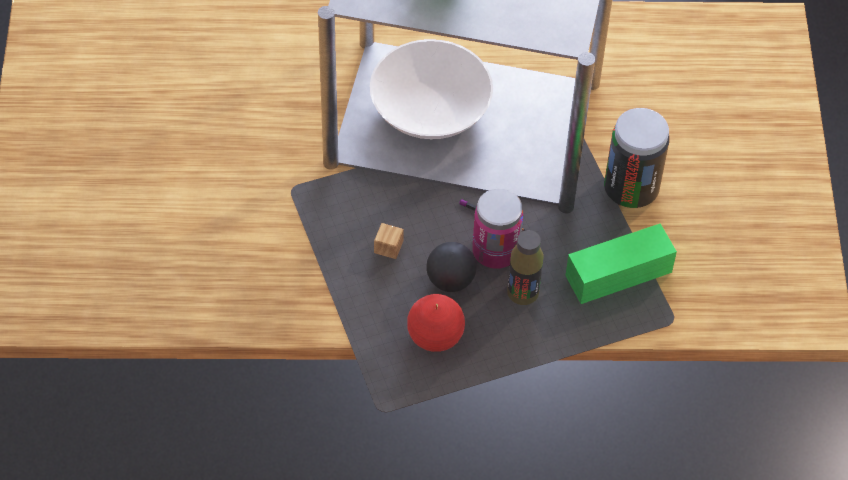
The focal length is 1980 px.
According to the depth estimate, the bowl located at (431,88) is 2.8 m from the camera.
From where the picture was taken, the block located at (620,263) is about 2.6 m away.
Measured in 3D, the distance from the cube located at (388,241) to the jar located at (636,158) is 0.3 m.
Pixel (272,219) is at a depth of 2.7 m.
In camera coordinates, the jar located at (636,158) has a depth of 2.6 m.
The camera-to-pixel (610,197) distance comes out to 2.7 m.
